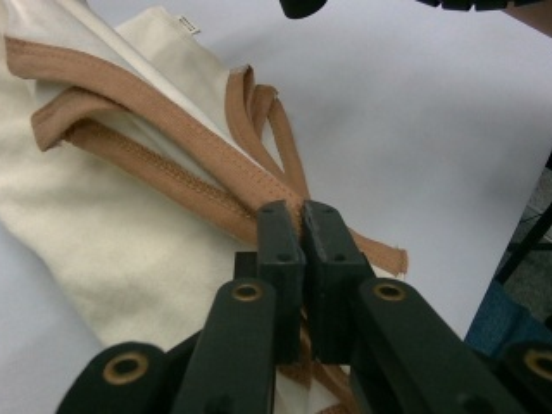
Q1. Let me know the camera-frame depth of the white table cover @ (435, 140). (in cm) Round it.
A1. Roughly 25cm from the viewpoint.

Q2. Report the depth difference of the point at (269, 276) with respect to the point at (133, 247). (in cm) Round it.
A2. -7cm, approximately.

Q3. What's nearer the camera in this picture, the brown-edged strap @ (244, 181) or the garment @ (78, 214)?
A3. That would be the brown-edged strap.

